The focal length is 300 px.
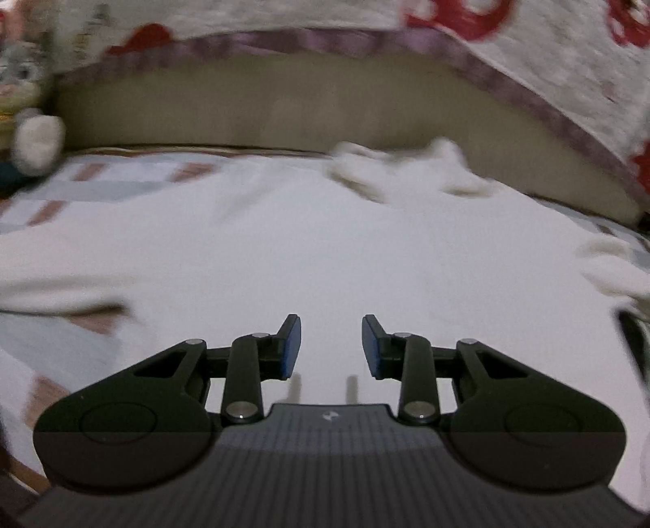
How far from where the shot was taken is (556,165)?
45.8 cm

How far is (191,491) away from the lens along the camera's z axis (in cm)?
3.5

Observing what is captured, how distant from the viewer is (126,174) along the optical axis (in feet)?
1.48

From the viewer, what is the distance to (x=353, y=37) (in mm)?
371

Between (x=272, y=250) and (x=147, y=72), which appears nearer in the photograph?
(x=272, y=250)

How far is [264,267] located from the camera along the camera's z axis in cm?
28.0

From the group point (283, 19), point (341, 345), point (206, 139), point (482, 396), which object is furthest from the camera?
point (206, 139)

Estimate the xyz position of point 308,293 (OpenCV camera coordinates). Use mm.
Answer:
(-17, 36, 259)

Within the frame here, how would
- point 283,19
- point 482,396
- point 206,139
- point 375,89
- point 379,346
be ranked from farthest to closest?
point 206,139
point 375,89
point 283,19
point 379,346
point 482,396

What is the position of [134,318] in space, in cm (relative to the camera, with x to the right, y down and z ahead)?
(-18.4, 6.3, 24.1)

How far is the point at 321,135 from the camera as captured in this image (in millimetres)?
492

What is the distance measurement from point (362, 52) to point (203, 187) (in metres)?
0.31

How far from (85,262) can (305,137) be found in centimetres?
39.3

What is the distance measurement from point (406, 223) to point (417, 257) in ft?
0.19

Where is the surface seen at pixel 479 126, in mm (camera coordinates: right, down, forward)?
(257, -213, 444)

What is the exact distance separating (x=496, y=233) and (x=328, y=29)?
37.4 cm

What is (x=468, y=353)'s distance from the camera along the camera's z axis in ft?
0.28

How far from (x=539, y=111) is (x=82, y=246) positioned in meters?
0.73

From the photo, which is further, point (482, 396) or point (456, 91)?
point (456, 91)

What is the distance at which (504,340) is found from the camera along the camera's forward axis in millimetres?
229

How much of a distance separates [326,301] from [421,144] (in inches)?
14.11

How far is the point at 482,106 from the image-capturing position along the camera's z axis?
16.47 inches

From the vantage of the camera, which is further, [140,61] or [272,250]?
[140,61]
